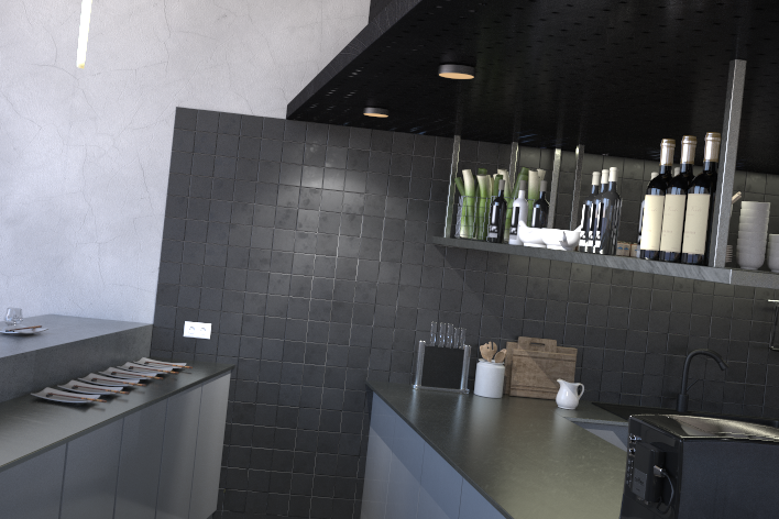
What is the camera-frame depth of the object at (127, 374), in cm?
462.9
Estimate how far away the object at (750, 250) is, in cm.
538.7
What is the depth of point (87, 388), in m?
4.178
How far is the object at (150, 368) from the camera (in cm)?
483.3
